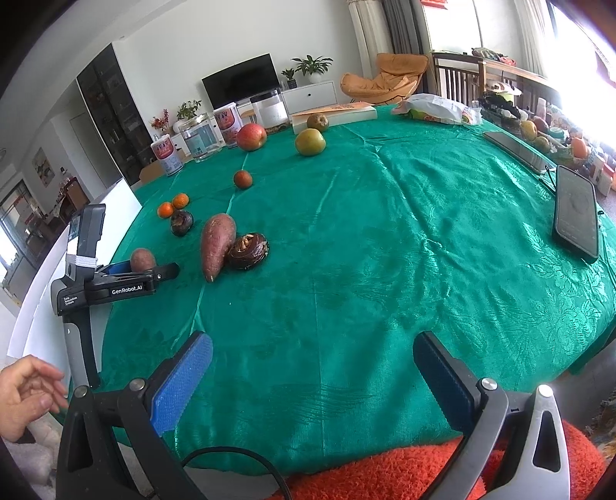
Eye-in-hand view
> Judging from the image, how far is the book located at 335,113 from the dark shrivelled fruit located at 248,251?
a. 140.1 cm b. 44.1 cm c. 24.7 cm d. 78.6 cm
b
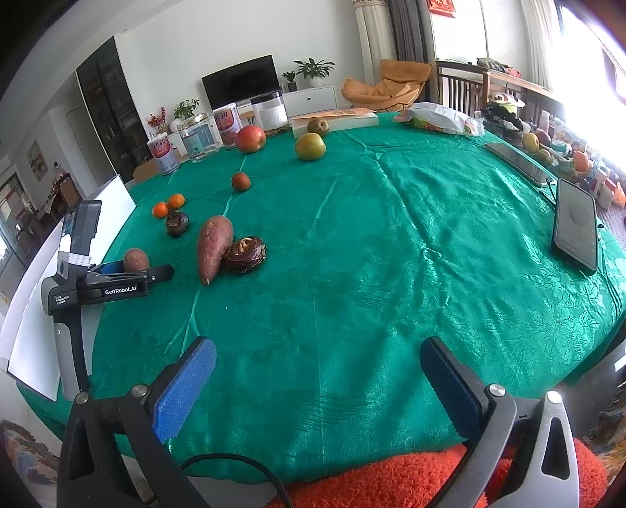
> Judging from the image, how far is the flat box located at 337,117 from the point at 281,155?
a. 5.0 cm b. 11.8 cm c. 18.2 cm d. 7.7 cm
c
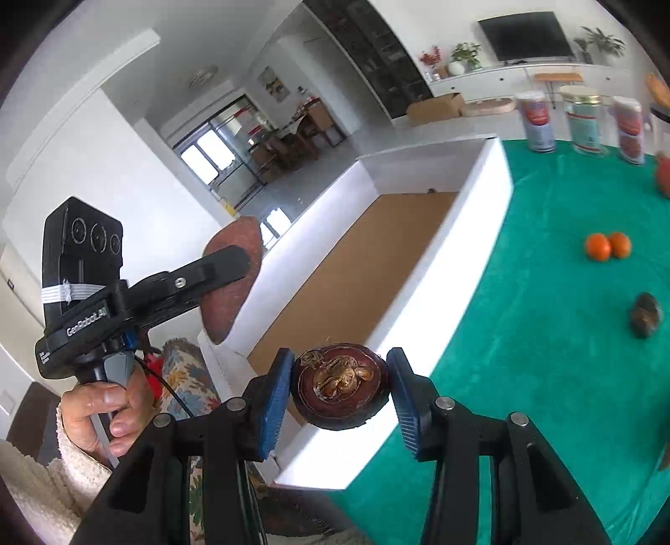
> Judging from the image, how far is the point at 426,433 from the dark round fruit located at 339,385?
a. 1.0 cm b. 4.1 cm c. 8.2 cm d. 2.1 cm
b
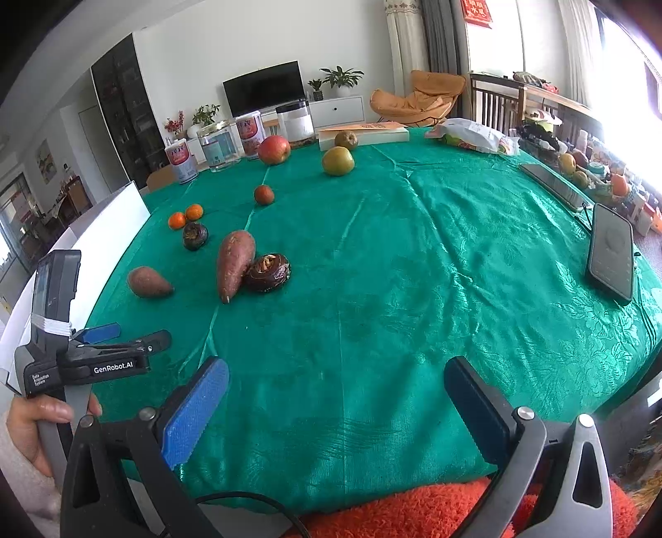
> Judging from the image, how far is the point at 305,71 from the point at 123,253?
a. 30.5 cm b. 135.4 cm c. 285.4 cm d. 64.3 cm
c
